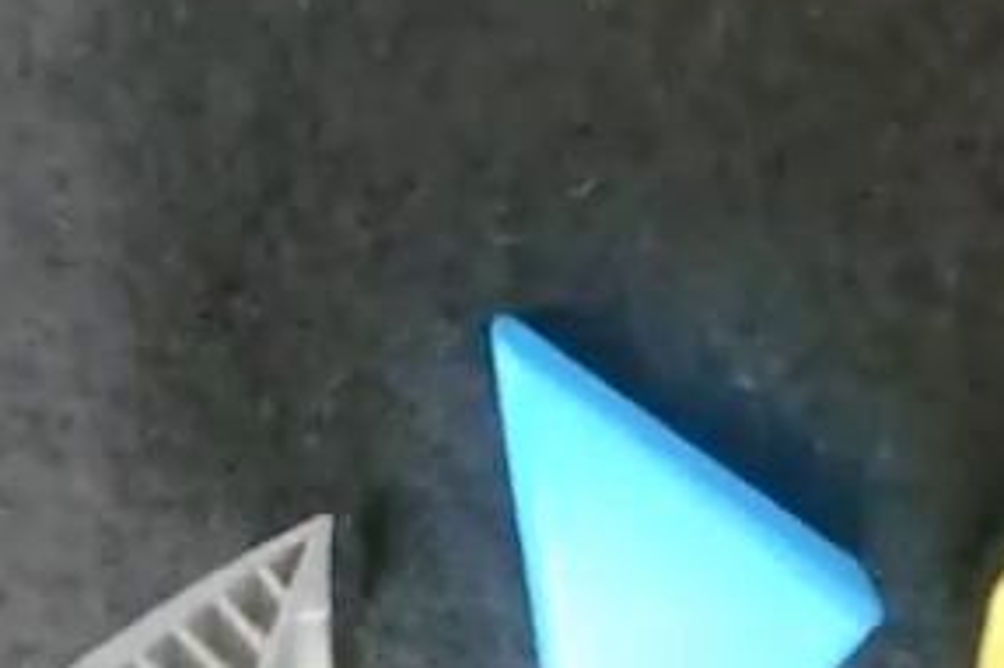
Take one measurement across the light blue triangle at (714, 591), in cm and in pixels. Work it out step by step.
Physical span ≈ 2.4 cm
Endpoints: (528, 619), (864, 570)
Span in pixels = √((864 − 528)² + (619 − 570)²) = 340 px
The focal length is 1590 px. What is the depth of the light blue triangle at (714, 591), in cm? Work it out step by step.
Depth = focal length × physical span / span in pixels = 1590 × 2.4 / 340 = 11.2 cm
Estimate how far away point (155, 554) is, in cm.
12.1
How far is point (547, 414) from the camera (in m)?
0.110
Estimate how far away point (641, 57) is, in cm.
10.4
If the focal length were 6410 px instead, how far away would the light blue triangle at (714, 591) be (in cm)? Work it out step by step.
Depth = focal length × physical span / span in pixels = 6410 × 2.4 / 340 = 45.2 cm
